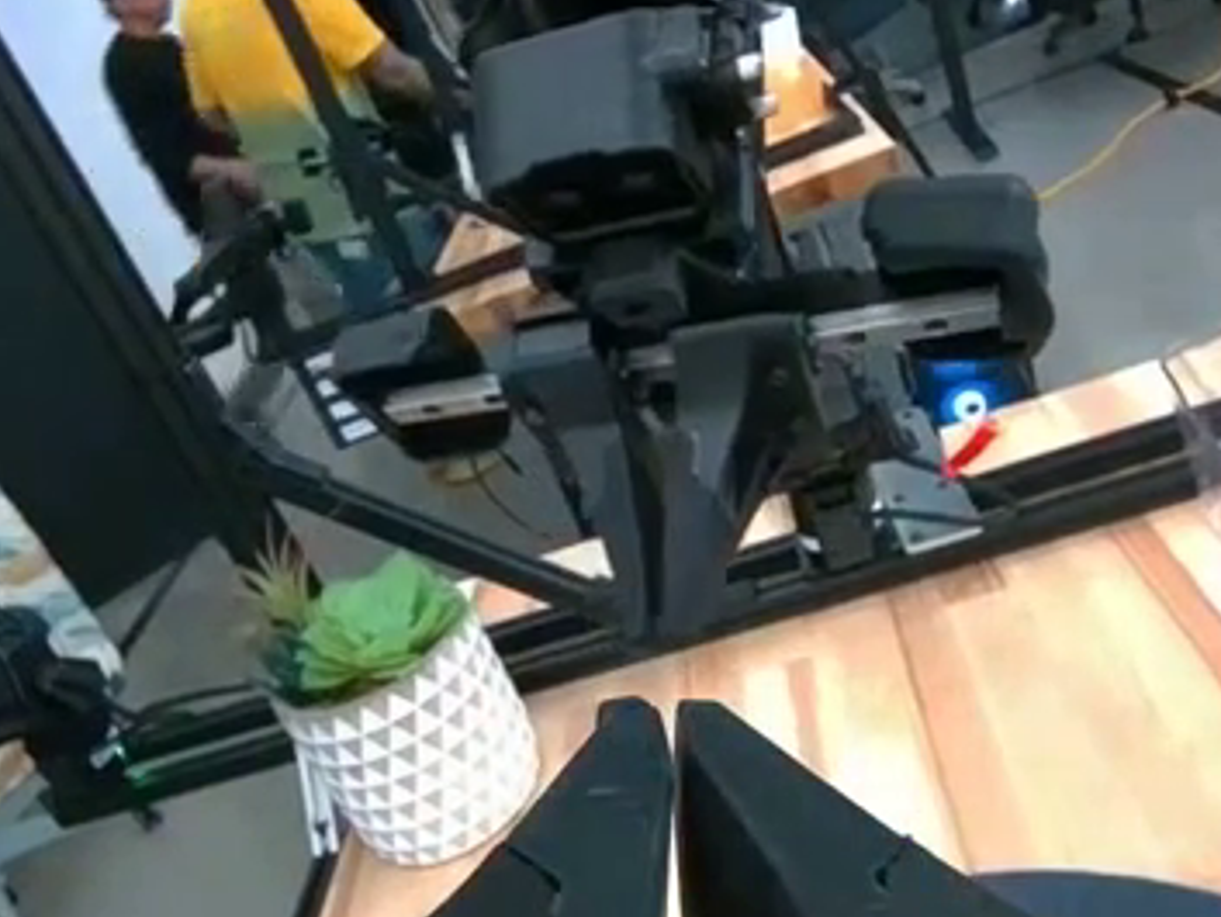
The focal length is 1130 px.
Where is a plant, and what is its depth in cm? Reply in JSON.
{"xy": [337, 641], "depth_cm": 62.6}
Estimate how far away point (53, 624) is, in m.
3.150
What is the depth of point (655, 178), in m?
0.256
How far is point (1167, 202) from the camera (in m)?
3.053
